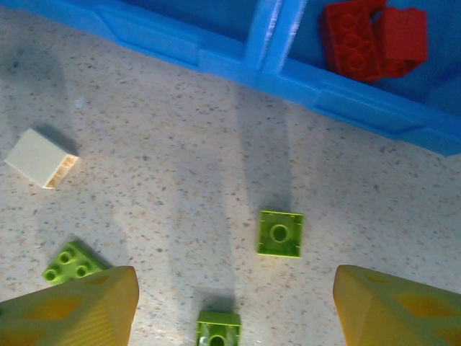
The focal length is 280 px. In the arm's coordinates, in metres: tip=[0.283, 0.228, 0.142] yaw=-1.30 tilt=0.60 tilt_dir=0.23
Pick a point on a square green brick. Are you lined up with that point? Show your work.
Square green brick: pixel (280, 233)
Going straight down, the gripper lands at: (230, 242)
Offset right in the picture ≈ 0.037 m
Offset up in the picture ≈ 0.009 m
Picture right, in the arm's axes = (cos(yaw), sin(yaw)) = (cos(-1.30), sin(-1.30)) = (0.267, -0.964)
Picture up, in the arm's axes = (-sin(yaw), cos(yaw)) = (0.964, 0.267)
Move = offset right * picture right + offset up * picture up = 0.037 * (0.267, -0.964) + 0.009 * (0.964, 0.267) = (0.019, -0.033) m
Target = tip + move = (0.283, 0.228) + (0.019, -0.033) = (0.302, 0.195) m
Distance to move = sqrt(0.019^2 + (-0.033)^2) = 0.038 m
Lined up (within 0.02 m)? 0.038 >= 0.02, so no
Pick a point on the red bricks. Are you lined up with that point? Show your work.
Red bricks: pixel (371, 36)
Going straight down, the gripper lands at: (230, 242)
Offset right in the picture ≈ 0.109 m
Offset up in the picture ≈ 0.156 m
Picture right, in the arm's axes = (cos(yaw), sin(yaw)) = (cos(-1.30), sin(-1.30)) = (0.267, -0.964)
Picture up, in the arm's axes = (-sin(yaw), cos(yaw)) = (0.964, 0.267)
Move = offset right * picture right + offset up * picture up = 0.109 * (0.267, -0.964) + 0.156 * (0.964, 0.267) = (0.179, -0.063) m
Target = tip + move = (0.283, 0.228) + (0.179, -0.063) = (0.462, 0.165) m
Distance to move = sqrt(0.179^2 + (-0.063)^2) = 0.190 m
Lined up (within 0.02 m)? 0.190 >= 0.02, so no
